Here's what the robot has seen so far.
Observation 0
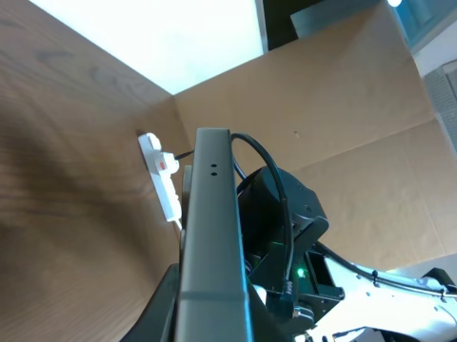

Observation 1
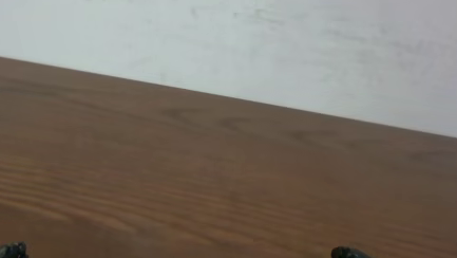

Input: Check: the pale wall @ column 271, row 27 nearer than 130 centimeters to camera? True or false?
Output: true
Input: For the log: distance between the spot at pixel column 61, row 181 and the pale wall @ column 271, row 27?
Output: Just about 40.1 centimeters.
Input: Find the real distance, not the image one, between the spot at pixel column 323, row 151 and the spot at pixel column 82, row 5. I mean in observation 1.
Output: That's roughly 44.1 centimeters.
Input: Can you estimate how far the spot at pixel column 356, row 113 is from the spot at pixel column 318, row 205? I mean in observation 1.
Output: My estimate is 30.5 centimeters.
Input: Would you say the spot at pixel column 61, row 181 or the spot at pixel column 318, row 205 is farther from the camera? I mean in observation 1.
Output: The spot at pixel column 318, row 205 is farther.
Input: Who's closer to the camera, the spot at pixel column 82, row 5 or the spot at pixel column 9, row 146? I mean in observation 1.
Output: Should be the spot at pixel column 9, row 146.
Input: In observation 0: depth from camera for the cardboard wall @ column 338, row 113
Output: It's about 99.3 centimeters away.
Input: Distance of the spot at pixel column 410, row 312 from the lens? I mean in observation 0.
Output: Its depth is about 32.6 centimeters.
